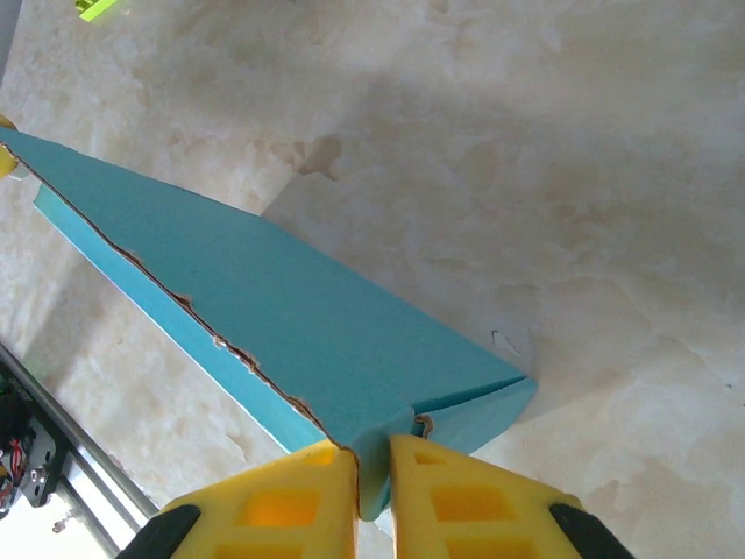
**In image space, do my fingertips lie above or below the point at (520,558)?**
above

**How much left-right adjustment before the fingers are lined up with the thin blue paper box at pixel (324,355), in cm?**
1.3cm to the left

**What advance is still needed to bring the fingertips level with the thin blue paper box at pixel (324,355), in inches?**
1.2in

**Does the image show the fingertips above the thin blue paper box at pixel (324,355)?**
no

